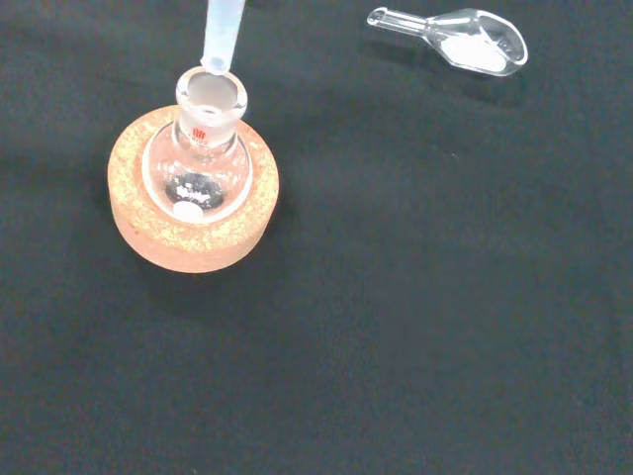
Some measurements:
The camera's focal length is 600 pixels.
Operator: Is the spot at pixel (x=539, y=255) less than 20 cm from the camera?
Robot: No
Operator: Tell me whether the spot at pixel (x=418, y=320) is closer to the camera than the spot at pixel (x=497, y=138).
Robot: Yes
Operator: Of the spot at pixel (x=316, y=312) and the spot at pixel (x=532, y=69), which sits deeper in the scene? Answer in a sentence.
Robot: As for the spot at pixel (x=316, y=312) and the spot at pixel (x=532, y=69), the farther away is the spot at pixel (x=532, y=69).
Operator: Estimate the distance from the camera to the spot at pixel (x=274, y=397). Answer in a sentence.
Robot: The camera is separated from the spot at pixel (x=274, y=397) by 28.4 cm.
